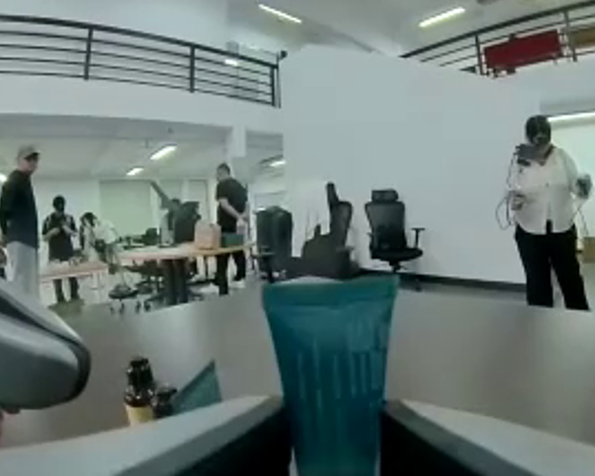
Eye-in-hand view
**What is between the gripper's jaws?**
A teal tube

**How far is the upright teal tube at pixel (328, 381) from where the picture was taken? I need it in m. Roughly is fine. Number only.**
0.1

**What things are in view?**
A teal tube, a small dark-topped bottle, office chairs, tables, a railing, ceiling lights and several people are in view.

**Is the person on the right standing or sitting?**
Standing

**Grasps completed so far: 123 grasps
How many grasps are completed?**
123 grasps have been completed so far.

